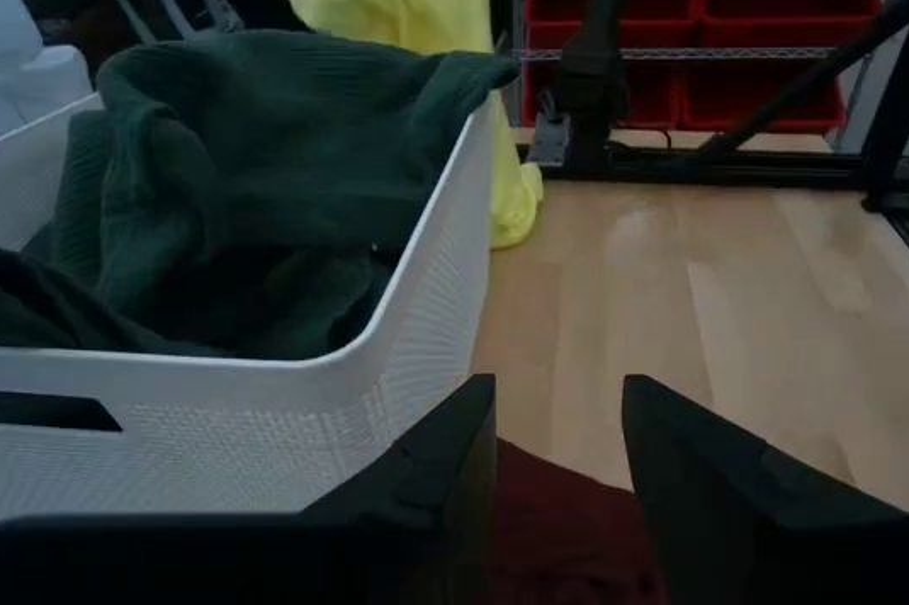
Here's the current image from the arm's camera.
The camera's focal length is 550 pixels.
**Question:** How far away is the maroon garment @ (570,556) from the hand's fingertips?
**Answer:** 261 millimeters.

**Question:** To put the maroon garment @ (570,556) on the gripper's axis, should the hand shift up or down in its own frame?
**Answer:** Down.

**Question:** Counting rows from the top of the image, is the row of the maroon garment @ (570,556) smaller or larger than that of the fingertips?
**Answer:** Larger.

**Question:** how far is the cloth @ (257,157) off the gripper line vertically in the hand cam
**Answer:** Up by 26 millimeters.

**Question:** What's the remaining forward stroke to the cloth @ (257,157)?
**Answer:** 247 millimeters.

